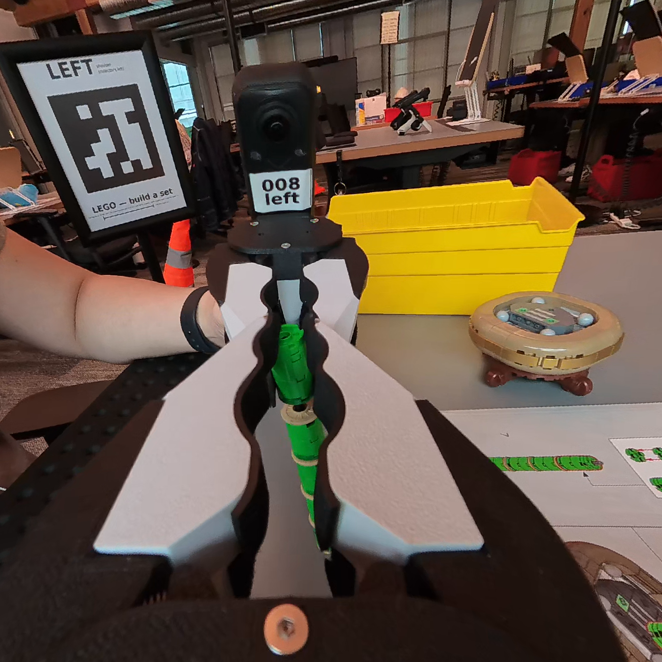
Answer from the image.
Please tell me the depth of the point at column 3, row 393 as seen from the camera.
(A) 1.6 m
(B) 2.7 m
(A)
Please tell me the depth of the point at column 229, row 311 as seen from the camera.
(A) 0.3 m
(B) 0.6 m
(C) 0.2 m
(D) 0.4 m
(C)
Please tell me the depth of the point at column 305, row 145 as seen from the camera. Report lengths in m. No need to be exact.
0.2 m
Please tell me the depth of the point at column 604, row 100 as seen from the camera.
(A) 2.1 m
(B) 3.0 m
(B)
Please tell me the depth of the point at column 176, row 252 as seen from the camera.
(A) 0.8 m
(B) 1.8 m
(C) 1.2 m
(C)
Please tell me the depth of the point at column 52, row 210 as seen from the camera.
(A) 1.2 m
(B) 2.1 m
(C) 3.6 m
(B)
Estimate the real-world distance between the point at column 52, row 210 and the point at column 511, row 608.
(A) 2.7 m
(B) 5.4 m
(A)
